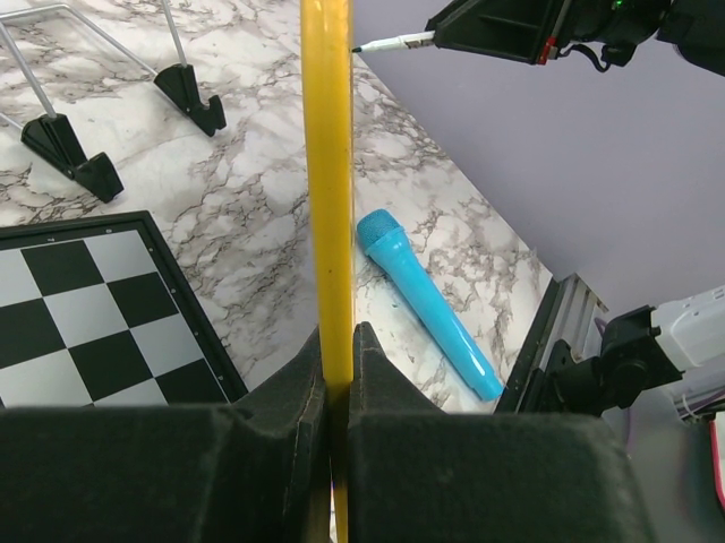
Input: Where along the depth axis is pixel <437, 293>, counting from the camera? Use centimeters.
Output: Roughly 47.6 centimeters
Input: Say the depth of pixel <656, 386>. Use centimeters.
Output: Roughly 47.0 centimeters
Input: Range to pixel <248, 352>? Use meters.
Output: Roughly 0.346 meters
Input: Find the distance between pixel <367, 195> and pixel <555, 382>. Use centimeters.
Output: Roughly 33.8 centimeters
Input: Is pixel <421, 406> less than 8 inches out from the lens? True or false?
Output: True
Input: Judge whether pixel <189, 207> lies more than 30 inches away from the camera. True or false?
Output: False
